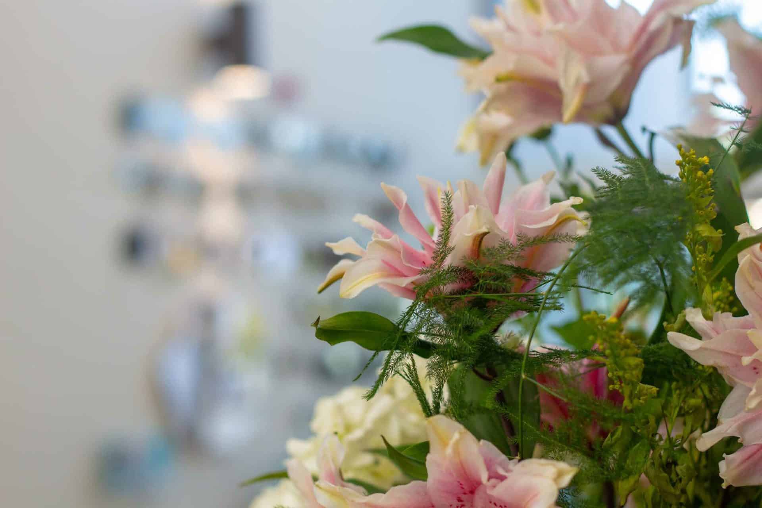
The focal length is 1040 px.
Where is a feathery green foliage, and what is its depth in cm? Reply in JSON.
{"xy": [637, 232], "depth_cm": 54.0}
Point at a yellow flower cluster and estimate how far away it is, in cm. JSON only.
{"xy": [703, 225], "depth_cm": 55.0}
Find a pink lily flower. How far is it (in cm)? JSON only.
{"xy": [466, 231], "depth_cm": 57.7}
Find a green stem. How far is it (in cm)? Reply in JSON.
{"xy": [529, 348], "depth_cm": 57.6}
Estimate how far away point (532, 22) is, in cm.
83.7
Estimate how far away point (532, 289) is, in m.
0.596
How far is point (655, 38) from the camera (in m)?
0.801
